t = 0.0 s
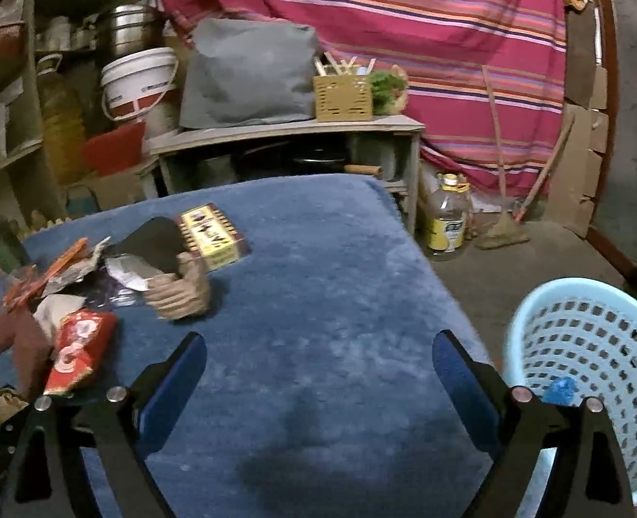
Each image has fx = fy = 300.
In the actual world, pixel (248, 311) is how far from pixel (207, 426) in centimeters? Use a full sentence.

Measured point to point, pixel (248, 311) and pixel (207, 426) are 10.6 centimetres apart.

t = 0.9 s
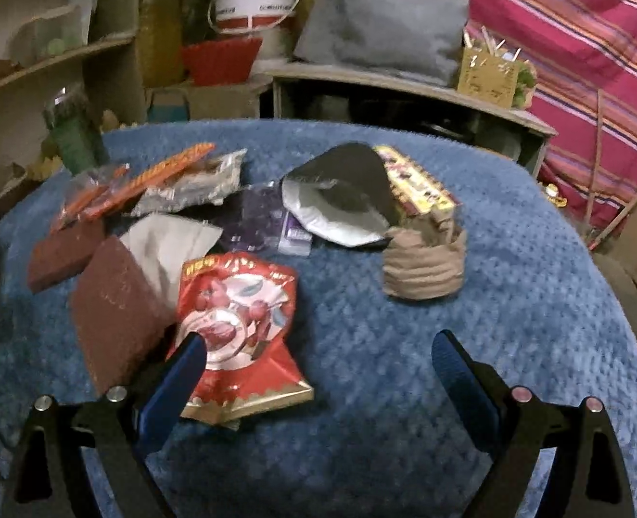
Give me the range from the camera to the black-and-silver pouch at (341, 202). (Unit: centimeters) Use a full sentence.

Along the camera's viewing axis, the black-and-silver pouch at (341, 202) is 18.8 centimetres out.

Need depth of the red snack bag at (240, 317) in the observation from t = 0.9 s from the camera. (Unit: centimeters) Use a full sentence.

Seen from the camera, the red snack bag at (240, 317) in the observation from t = 0.9 s lies at a depth of 14.4 centimetres.

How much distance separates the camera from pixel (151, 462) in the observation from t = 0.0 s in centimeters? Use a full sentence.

Pixel (151, 462) in the observation from t = 0.0 s is at a depth of 12.9 centimetres.

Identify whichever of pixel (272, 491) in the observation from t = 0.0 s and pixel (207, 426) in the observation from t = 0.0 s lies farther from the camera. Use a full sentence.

Comparing pixel (272, 491) in the observation from t = 0.0 s with pixel (207, 426) in the observation from t = 0.0 s, the object at greater depth is pixel (207, 426) in the observation from t = 0.0 s.

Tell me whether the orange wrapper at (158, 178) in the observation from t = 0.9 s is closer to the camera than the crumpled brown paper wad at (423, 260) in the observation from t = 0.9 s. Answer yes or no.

no

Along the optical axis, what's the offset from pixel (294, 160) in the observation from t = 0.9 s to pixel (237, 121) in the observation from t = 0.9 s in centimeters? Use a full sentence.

Relative to pixel (294, 160) in the observation from t = 0.9 s, pixel (237, 121) in the observation from t = 0.9 s is further back by 6.6 centimetres.

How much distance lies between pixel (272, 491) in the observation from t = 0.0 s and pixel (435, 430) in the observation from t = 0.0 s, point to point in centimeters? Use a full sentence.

The vector from pixel (272, 491) in the observation from t = 0.0 s to pixel (435, 430) in the observation from t = 0.0 s has a length of 9.7 centimetres.

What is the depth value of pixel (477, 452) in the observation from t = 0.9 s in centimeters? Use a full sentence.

Along the camera's viewing axis, pixel (477, 452) in the observation from t = 0.9 s is 10.4 centimetres out.

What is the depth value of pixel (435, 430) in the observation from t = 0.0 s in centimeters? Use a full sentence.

In camera coordinates, pixel (435, 430) in the observation from t = 0.0 s has a depth of 14.1 centimetres.

